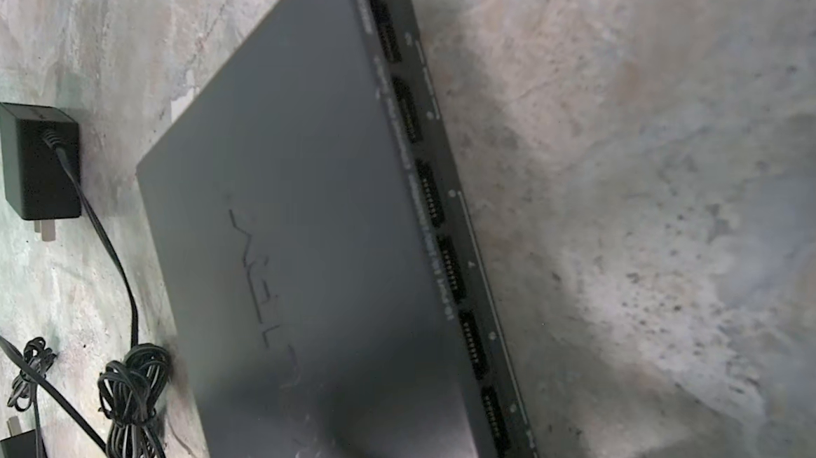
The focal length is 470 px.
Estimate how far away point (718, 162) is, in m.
0.075
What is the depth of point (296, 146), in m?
0.099
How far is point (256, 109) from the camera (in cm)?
10.5
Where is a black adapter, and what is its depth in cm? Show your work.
Location: (41, 168)
Edges: (2, 163), (79, 158)
Size in pixels = sqrt((79 - 2)^2 + (163 - 158)^2) = 77 px
Real size ≈ 3.7 cm
Distance = focal length * real size / size in pixels = 470 * 3.7 / 77 = 22.6 cm
